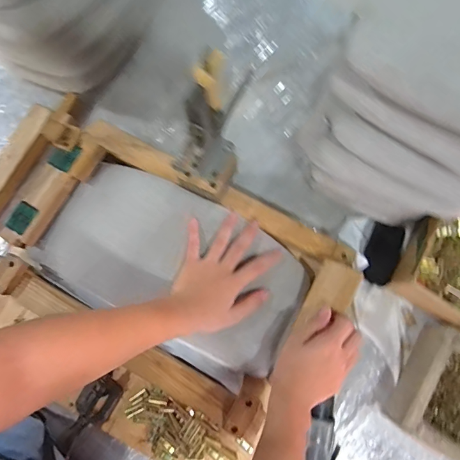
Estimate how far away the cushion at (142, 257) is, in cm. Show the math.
Edges: (64, 205), (283, 335)
Physical size ≈ 39.7 cm
Apparent size = √((283 − 64)² + (335 − 205)²) = 255 px
Focal length ≈ 390 px
Depth = focal length × physical size / apparent size = 390 × 39.7 / 255 = 60.7 cm
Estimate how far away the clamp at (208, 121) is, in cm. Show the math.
Edges: (222, 52), (195, 192)
Physical size ≈ 18.5 cm
Apparent size = √((222 − 195)² + (192 − 52)²) = 143 px
Depth = focal length × physical size / apparent size = 390 × 18.5 / 143 = 50.5 cm
